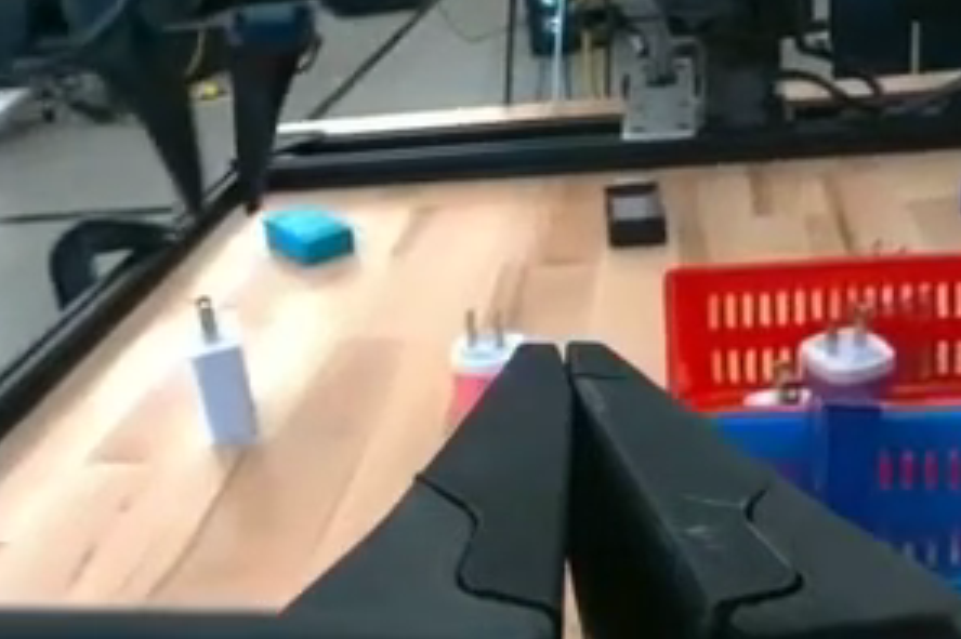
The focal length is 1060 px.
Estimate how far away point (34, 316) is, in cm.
259.7
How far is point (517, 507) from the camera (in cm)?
7.0
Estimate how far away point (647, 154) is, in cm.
72.3
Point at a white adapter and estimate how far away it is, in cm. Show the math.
Location: (215, 358)
Edges: (204, 298), (237, 444)
Apparent size = sqrt((237 - 204)**2 + (444 - 298)**2) = 150 px
Actual size ~ 6.8 cm
Distance from the camera = focal length * actual size / apparent size = 1060 * 6.8 / 150 = 48.1 cm
